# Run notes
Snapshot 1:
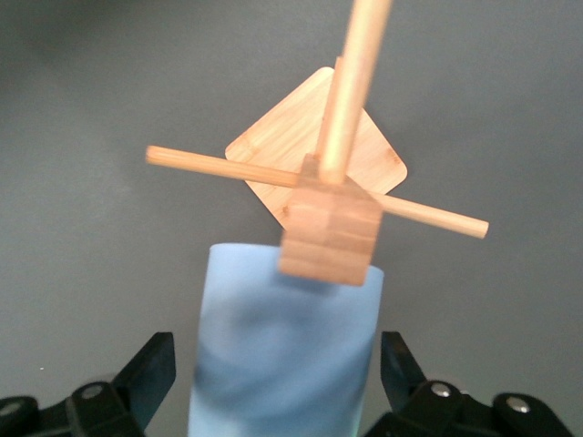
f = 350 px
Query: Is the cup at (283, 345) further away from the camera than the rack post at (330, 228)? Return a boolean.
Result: True
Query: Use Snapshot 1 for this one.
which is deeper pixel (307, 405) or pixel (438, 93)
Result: Pixel (438, 93)
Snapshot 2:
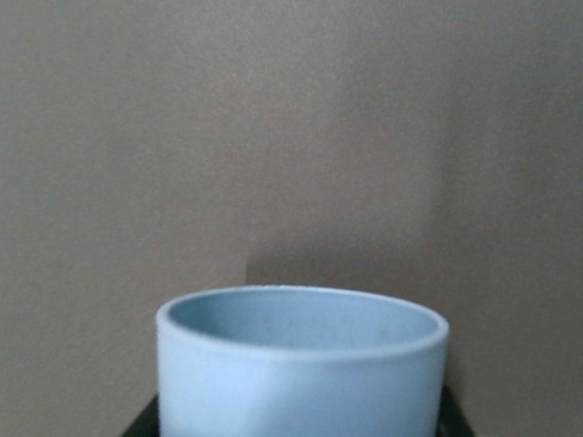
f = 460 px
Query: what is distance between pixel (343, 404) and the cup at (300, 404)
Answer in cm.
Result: 0.9 centimeters
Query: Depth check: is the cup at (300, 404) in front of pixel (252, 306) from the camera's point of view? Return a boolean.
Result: True
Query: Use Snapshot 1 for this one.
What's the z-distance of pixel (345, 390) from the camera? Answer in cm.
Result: 12.9 centimeters
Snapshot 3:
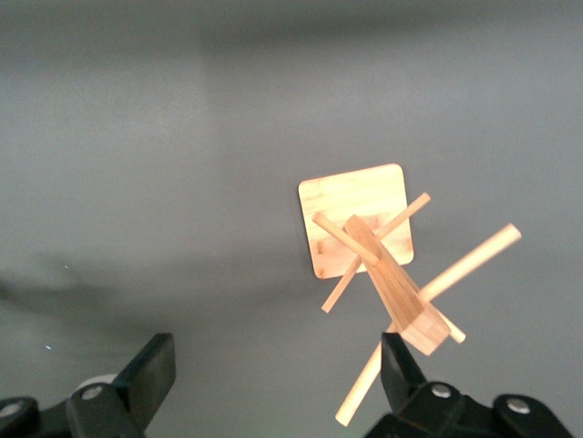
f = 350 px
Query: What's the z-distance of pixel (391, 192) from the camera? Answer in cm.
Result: 54.2 centimeters
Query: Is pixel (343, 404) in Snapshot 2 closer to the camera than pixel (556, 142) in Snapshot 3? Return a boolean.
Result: True
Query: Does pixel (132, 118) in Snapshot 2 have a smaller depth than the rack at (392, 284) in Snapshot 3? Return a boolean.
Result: True
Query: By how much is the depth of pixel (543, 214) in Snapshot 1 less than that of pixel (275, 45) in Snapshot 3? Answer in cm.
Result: 8.2 centimeters
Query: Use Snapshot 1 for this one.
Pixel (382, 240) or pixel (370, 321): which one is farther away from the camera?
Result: Pixel (382, 240)
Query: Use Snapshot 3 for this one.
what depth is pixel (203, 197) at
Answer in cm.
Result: 56.0 centimeters
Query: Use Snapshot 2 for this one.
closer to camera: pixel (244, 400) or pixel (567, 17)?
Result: Pixel (244, 400)
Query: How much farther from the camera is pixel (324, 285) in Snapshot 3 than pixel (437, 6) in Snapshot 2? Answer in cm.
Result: 41.5 centimeters
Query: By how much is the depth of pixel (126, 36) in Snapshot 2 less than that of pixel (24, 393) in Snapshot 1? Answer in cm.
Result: 32.4 centimeters
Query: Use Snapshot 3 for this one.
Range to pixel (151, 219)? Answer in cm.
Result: 56.8 centimeters
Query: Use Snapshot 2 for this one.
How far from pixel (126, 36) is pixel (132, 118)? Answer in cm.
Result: 3.2 centimeters
